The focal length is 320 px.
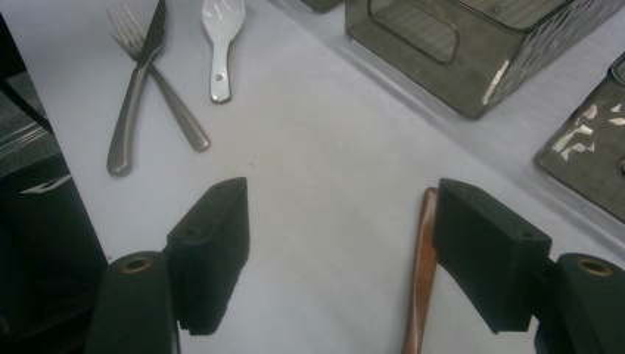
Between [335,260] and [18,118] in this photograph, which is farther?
[18,118]

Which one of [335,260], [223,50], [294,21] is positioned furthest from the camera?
[294,21]

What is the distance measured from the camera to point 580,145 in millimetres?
187

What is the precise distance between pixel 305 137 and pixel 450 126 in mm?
109

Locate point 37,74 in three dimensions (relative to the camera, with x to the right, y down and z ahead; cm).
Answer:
(-26.0, -9.8, 30.2)

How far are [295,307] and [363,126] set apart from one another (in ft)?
0.457

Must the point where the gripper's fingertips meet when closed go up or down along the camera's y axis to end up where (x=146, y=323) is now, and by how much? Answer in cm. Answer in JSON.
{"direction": "down", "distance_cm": 1.7}

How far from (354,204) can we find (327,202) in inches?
0.69

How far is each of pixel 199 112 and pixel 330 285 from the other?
17.4 centimetres

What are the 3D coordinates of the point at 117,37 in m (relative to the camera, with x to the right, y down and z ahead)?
(-0.197, -0.142, 0.322)

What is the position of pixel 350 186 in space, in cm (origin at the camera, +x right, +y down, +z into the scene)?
(2.6, 0.6, 22.0)

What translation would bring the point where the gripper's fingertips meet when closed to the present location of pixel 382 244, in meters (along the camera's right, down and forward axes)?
(0.035, 0.035, 0.086)

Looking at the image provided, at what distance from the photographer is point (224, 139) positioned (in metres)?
0.248

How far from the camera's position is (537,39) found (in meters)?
0.195

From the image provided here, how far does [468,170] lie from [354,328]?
130 millimetres

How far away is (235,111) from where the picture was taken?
262 mm

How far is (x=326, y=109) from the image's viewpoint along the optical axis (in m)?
0.258

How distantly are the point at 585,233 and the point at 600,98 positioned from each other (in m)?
0.082

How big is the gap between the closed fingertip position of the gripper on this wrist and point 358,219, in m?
0.100

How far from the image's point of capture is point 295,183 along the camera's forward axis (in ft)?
0.735

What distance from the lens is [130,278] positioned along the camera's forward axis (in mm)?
61

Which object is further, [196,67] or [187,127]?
[196,67]

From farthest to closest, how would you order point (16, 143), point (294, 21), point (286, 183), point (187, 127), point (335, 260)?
point (16, 143) → point (294, 21) → point (187, 127) → point (286, 183) → point (335, 260)

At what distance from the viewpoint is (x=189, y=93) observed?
0.276m

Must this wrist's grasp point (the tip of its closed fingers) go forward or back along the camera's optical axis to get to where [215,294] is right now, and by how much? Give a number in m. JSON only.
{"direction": "back", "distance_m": 0.042}

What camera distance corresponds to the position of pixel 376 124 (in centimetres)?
24.7

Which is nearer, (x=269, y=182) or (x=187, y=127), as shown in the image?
(x=269, y=182)
